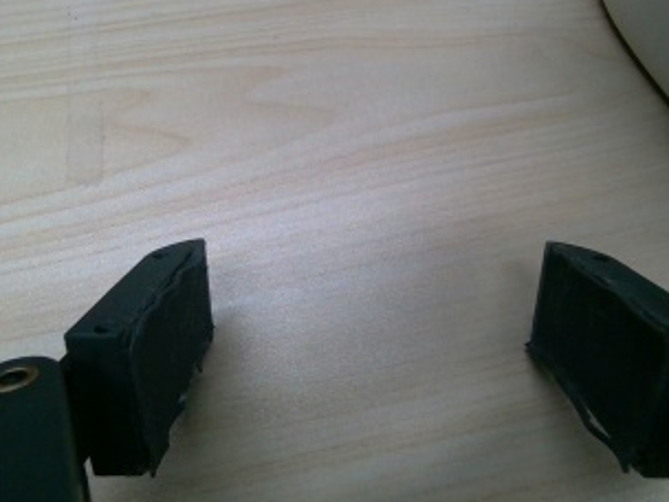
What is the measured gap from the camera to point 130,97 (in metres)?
0.16

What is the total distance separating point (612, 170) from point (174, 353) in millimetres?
142

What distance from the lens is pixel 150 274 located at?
8.1cm

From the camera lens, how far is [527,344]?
12.2 centimetres

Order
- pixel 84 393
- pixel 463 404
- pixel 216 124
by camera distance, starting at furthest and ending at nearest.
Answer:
pixel 216 124 > pixel 463 404 > pixel 84 393

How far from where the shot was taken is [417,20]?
184mm

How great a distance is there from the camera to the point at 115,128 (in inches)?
6.04

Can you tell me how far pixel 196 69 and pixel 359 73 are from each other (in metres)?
0.06

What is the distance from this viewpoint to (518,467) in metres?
0.11

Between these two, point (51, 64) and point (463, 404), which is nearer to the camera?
point (463, 404)

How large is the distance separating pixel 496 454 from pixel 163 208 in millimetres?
110

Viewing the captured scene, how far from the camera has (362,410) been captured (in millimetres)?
114

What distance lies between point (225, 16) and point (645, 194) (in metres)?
0.16

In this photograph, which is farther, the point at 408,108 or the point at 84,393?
the point at 408,108

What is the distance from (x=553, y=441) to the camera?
0.366ft

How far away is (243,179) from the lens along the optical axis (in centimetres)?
14.5

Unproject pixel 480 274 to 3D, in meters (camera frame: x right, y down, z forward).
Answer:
(0.040, 0.006, 0.132)

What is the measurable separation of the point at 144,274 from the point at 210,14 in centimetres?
14.0

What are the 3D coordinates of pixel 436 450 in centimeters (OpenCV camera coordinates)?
(2.4, 4.6, 11.0)

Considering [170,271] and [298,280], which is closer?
[170,271]

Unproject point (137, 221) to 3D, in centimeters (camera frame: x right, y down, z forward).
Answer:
(-5.7, -0.9, 13.7)

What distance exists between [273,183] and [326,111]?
1.34 inches

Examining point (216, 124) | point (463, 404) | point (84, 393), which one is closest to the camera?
point (84, 393)
